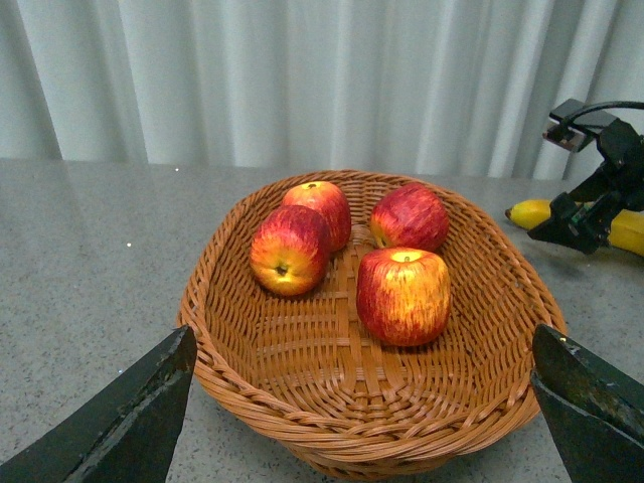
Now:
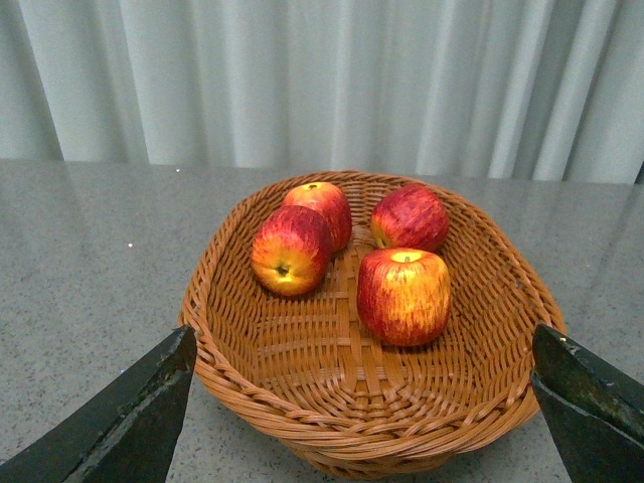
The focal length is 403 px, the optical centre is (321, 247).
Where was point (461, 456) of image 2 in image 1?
[461, 457]
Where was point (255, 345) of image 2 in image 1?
[253, 346]
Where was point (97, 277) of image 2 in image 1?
[95, 277]
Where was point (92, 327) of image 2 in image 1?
[90, 327]
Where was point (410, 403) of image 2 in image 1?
[409, 403]
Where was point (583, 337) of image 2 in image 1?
[583, 337]
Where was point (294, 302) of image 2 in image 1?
[293, 302]
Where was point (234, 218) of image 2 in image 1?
[233, 218]
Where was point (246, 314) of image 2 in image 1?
[244, 314]
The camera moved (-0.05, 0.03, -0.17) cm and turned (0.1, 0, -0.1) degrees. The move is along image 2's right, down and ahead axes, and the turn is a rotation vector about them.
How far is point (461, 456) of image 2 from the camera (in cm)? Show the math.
Same point in image 1: (461, 457)
Lens distortion: small
Corrected for the turn = (461, 457) rotated by (-0.1, 0, 0.1) degrees = (461, 458)
Parallax in y = 458 − 456 = 2 px, too small to triangulate
Estimated depth ≈ 23.2 cm
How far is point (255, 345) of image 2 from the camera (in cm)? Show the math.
Same point in image 1: (253, 346)
Lens distortion: small
Corrected for the turn = (253, 346) rotated by (-0.1, 0, 0.1) degrees = (253, 347)
Parallax in x = 253 − 255 = -2 px, too small to triangulate
Estimated depth ≈ 28.8 cm
